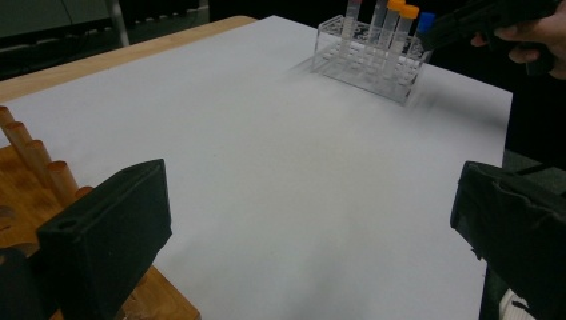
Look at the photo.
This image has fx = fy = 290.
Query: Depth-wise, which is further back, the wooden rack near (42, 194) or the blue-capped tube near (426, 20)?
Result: blue-capped tube
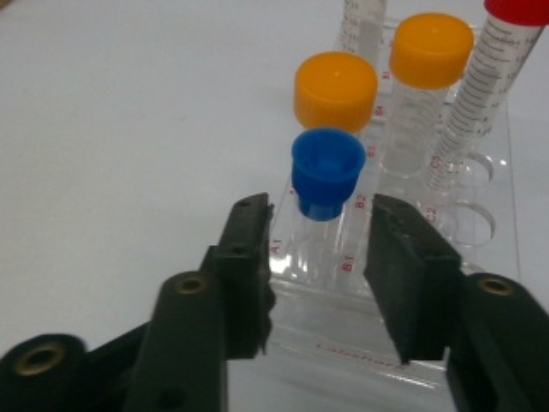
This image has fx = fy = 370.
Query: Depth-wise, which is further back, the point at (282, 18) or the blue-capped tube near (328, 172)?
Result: point at (282, 18)
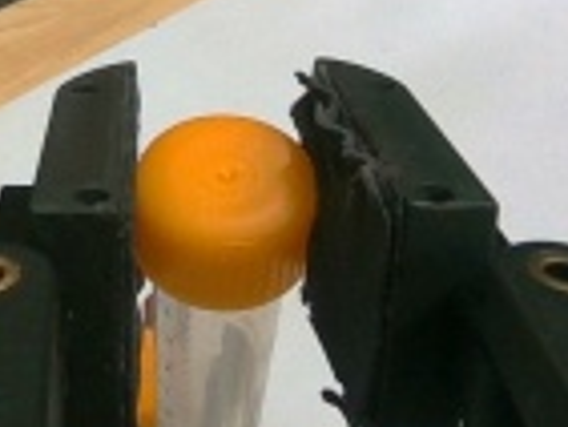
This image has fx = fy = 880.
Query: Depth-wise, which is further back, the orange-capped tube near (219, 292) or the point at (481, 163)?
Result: point at (481, 163)
